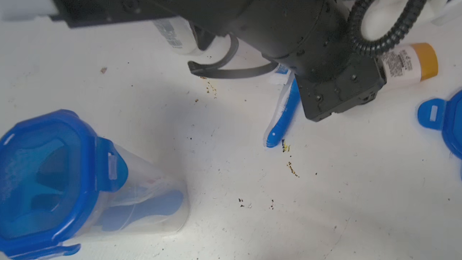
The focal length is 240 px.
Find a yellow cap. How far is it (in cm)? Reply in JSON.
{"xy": [424, 50], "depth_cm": 25.7}
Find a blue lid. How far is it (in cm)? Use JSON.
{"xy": [49, 167], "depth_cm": 14.9}
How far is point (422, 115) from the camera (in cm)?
25.9
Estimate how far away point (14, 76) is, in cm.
37.5
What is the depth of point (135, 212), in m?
0.192
